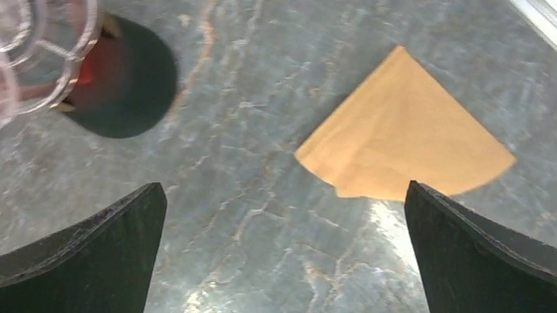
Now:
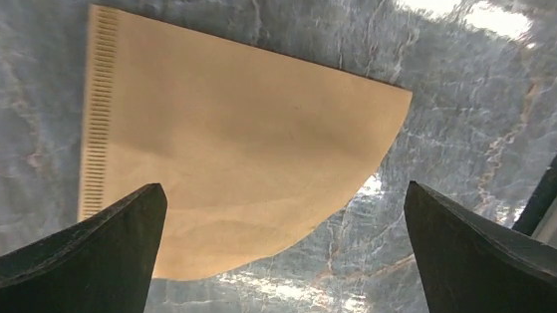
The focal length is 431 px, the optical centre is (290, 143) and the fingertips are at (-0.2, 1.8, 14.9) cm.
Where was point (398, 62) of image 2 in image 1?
[513, 144]
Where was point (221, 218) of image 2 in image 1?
[391, 167]
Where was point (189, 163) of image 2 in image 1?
[393, 130]
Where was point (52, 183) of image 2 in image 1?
[311, 107]
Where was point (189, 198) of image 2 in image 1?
[382, 148]
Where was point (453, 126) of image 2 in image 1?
[527, 192]
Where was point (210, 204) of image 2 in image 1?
[393, 155]
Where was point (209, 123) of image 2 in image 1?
[415, 118]
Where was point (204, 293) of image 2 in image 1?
[339, 216]
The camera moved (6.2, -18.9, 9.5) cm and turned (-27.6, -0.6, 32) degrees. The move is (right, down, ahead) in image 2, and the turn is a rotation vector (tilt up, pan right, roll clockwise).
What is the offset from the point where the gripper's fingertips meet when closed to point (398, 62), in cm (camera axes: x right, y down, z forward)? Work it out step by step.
Same point in image 1: (513, 144)
Lens distortion: small
With the camera's turn undone = (513, 144) rotated by (27.6, 0.6, -32) degrees = (460, -227)
Parallax in y = -227 - 62 = -289 px
Pixels from centre = -227 - 143 = -370 px
Depth = (focal length × move down - pixels from centre × move ahead) / parallax = (431 × (-18.9) - (-370) × 9.5) / (-289) = (-8145.9 - (-3515)) / (-289) = -4630.9 / (-289) = 16.0 cm
Right of the camera = (x - centre x) × depth / focal length = (398 - 290) × 16.0 / 431 = 4.0 cm
Down from the camera = (y - centre y) × depth / focal length = (62 - 143) × 16.0 / 431 = -3.0 cm
From the fingertips = (right, down, depth) - fingertips = (4.0, -3.0, 16.0) - (-0.2, 1.8, 14.9) = (4.2, -4.8, 1.1) cm
Between the fingers? no
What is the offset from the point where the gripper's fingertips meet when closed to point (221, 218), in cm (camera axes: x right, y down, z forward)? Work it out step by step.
Same point in image 1: (391, 167)
Lens distortion: small
With the camera's turn undone = (391, 167) rotated by (27.6, 0.6, -32) degrees = (343, -111)
Parallax in y = -111 - 218 = -329 px
Pixels from centre = -111 - 143 = -254 px
Depth = (focal length × move down - pixels from centre × move ahead) / parallax = (431 × (-18.9) - (-254) × 9.5) / (-329) = (-8145.9 - (-2413)) / (-329) = -5732.9 / (-329) = 17.4 cm
Right of the camera = (x - centre x) × depth / focal length = (221 - 290) × 17.4 / 431 = -2.8 cm
Down from the camera = (y - centre y) × depth / focal length = (218 - 143) × 17.4 / 431 = 3.0 cm
From the fingertips = (right, down, depth) - fingertips = (-2.8, 3.0, 17.4) - (-0.2, 1.8, 14.9) = (-2.6, 1.2, 2.5) cm
Between the fingers? no
